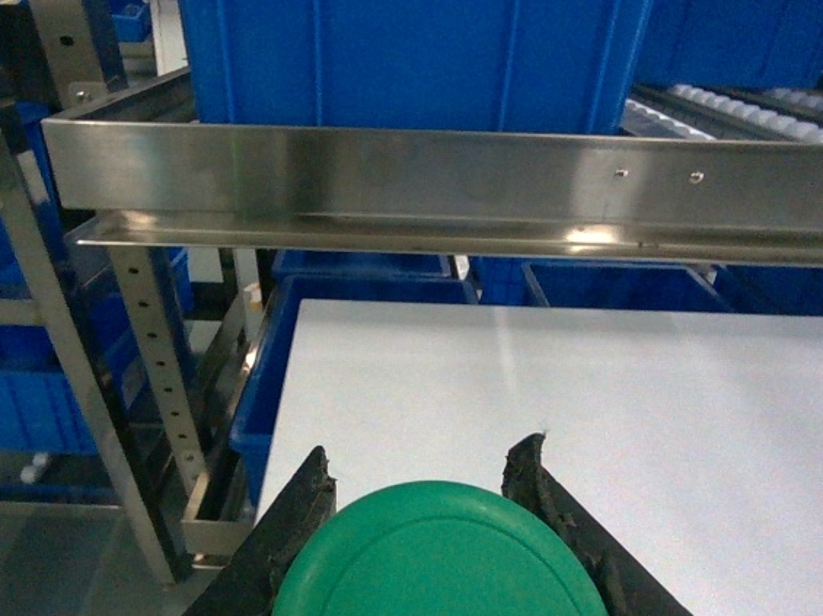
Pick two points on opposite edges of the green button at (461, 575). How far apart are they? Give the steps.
Physical span ~ 3.5 cm
Opposite edges: (286, 575), (590, 575)
Span in pixels = 590 - 286 = 304 px
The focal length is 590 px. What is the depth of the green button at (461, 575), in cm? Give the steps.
Depth = focal length * physical span / span in pixels = 590 * 3.5 / 304 = 6.8 cm
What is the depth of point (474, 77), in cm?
40.9
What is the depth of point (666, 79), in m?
0.846
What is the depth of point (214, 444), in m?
0.897
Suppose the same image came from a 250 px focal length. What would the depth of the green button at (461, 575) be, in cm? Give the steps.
Depth = focal length * physical span / span in pixels = 250 * 3.5 / 304 = 2.9 cm
